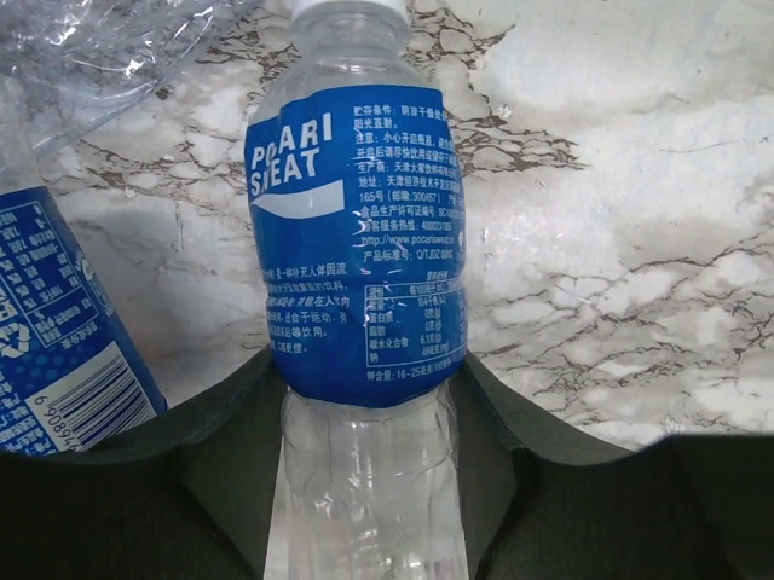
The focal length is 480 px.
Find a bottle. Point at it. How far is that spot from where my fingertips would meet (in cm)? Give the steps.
Where the fingertips would meet: pixel (369, 356), depth ~ 14.9 cm
Bottle: pixel (356, 181), depth ~ 10.3 cm
Forward = object depth - fingertip depth = 10.3 - 14.9 = -4.6 cm
Right of the fingertips ~ -0.1 cm
Down from the fingertips ~ -4.4 cm
Total distance = sqrt(forward**2 + right**2 + down**2) = sqrt((-4.6)**2 + (-0.1)**2 + (-4.4)**2) = 6.4 cm
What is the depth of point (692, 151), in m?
0.19
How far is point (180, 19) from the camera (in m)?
0.15
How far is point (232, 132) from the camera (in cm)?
16.3
